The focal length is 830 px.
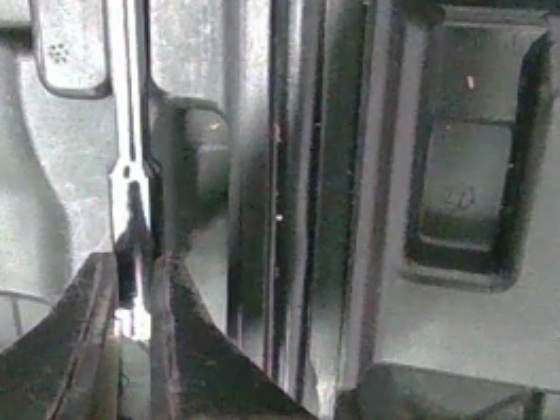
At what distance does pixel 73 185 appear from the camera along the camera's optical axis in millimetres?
150

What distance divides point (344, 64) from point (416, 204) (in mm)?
27

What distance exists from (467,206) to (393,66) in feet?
0.096

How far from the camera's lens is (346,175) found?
127mm

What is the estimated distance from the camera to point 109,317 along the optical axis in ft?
0.375

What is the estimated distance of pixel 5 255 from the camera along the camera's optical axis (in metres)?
0.167

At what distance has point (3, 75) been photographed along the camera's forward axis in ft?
0.463

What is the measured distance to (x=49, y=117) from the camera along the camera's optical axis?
0.139 metres

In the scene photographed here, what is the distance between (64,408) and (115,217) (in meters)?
0.060

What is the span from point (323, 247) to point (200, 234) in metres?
0.024

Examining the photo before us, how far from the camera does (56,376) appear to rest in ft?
0.291

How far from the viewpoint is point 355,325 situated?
0.138 m

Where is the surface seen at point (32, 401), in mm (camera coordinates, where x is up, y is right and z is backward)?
(-19, -25, -81)

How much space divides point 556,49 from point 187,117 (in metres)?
0.055

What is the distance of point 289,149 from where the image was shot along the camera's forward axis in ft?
0.412

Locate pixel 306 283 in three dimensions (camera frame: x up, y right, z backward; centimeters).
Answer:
(-1.2, 0.4, -13.7)

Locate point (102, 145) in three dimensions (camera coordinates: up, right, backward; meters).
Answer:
(0.011, -0.030, -0.138)

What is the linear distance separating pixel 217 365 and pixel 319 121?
4.5 cm
